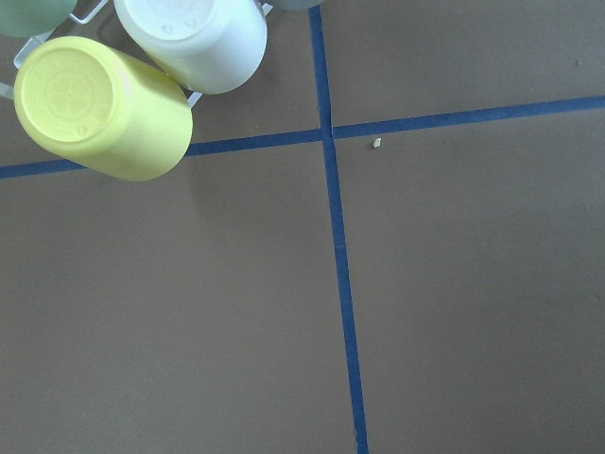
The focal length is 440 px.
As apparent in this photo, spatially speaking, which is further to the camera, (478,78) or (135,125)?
(478,78)

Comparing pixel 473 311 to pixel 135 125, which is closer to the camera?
pixel 135 125

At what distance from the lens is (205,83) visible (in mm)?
261

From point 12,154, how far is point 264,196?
0.213 meters

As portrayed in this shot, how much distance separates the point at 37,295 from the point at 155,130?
0.219 m

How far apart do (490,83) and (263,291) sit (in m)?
0.249

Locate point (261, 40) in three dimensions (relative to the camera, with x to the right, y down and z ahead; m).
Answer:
(-0.025, -0.114, 0.265)

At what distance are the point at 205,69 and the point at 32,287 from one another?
260mm

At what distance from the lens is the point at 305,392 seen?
37.1 cm

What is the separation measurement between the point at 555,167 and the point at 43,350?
17.81 inches

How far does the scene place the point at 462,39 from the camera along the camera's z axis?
1.147ft

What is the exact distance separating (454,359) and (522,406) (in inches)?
2.75

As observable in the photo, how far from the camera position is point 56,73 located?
202 millimetres

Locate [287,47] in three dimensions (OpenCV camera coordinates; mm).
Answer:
(-12, -146, 353)

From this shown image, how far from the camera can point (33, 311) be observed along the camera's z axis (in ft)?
1.223

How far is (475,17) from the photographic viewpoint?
348mm

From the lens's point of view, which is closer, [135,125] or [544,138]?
[135,125]

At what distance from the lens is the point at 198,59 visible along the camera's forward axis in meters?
0.220

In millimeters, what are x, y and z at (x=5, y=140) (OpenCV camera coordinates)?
(-248, -74, 364)

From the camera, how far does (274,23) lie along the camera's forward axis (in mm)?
352

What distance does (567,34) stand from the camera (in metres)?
0.347
